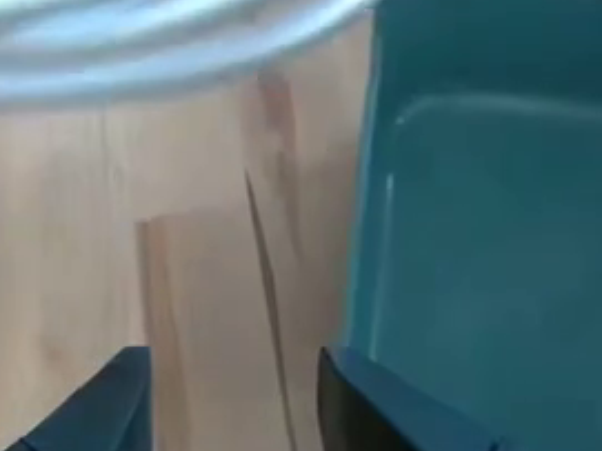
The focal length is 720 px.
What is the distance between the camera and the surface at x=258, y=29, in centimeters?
I'd estimate 10.5 centimeters.
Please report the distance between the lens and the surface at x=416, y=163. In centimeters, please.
It's 28.2 centimeters away.
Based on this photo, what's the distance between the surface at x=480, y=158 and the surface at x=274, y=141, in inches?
The distance is about 3.0 inches.
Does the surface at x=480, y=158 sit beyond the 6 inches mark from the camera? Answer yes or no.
Yes.
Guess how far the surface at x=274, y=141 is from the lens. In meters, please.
It's roughly 0.289 meters from the lens.
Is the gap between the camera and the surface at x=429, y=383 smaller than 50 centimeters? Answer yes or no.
Yes.
